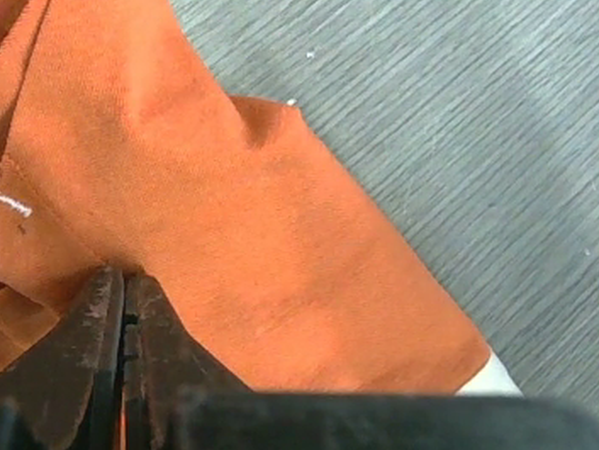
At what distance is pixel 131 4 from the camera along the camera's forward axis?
133 mm

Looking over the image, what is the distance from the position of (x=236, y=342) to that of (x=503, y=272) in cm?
8.6

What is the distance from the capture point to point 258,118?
156 mm

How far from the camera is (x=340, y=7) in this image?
0.17 meters

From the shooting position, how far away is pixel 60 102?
0.13 meters

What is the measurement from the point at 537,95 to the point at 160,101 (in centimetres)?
11.4

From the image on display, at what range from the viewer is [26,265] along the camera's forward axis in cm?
13.0

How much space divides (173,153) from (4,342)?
0.05 metres

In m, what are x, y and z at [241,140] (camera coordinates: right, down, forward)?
(-0.012, -0.017, 0.152)

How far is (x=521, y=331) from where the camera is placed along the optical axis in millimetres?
224

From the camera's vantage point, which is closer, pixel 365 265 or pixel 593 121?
pixel 365 265

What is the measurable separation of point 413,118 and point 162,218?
0.07 meters

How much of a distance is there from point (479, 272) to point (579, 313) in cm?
4.4

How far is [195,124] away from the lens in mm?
145

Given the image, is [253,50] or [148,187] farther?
[253,50]

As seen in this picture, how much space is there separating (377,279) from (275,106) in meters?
0.05

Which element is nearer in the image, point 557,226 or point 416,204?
point 416,204

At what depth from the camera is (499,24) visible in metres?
0.20

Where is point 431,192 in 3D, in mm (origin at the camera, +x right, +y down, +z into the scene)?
(32, -8, 197)

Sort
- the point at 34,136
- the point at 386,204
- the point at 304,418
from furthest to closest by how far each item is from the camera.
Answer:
the point at 386,204, the point at 34,136, the point at 304,418

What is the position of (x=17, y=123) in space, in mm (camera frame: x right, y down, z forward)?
(-50, -18, 124)

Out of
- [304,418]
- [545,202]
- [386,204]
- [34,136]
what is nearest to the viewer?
[304,418]

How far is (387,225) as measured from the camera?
18.0cm
